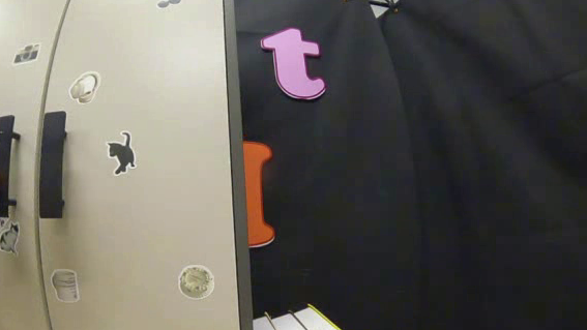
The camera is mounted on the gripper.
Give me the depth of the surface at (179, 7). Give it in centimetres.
The camera is 41.7 cm from the surface at (179, 7).
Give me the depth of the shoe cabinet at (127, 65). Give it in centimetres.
The camera is 37.7 cm from the shoe cabinet at (127, 65).
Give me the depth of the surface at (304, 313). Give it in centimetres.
The camera is 50.0 cm from the surface at (304, 313).
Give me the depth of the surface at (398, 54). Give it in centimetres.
The camera is 104.6 cm from the surface at (398, 54).
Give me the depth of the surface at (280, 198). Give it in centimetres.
The camera is 85.5 cm from the surface at (280, 198).
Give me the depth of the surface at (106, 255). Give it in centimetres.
The camera is 32.7 cm from the surface at (106, 255).
